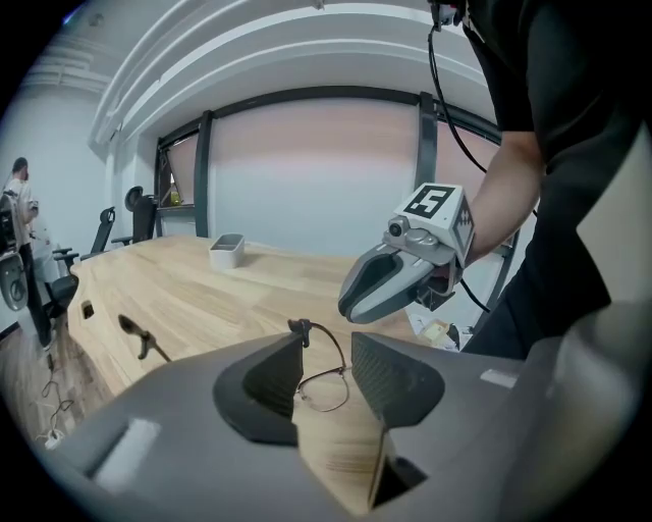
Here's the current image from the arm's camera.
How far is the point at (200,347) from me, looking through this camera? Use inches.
7.1 in

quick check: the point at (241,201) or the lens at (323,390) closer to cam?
the lens at (323,390)

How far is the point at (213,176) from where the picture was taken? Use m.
1.118 m

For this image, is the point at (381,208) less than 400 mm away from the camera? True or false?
false

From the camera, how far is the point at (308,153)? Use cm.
93.1 cm

